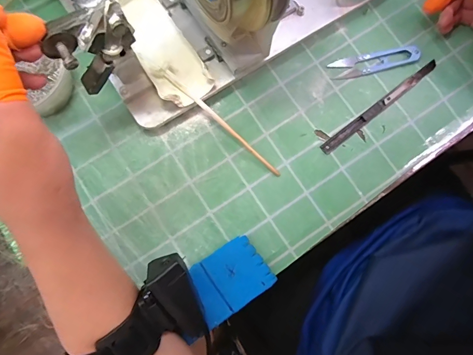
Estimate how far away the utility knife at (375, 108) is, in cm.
36.6
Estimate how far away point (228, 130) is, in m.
0.340
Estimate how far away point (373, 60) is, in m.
0.370
